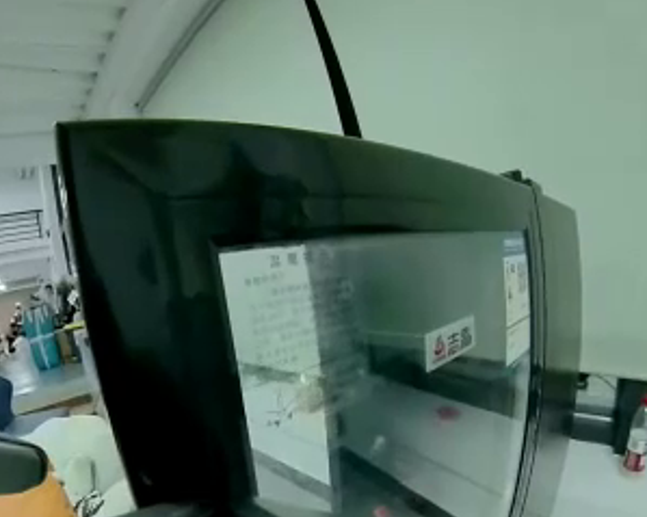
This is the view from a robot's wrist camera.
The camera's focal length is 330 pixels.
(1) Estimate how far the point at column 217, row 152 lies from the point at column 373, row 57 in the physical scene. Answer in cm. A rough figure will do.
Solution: 132
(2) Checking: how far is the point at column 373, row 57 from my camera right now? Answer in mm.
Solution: 1200
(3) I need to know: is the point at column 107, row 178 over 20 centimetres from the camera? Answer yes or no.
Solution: No
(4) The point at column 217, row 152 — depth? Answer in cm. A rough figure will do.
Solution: 11
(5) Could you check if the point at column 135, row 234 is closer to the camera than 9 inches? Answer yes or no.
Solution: Yes
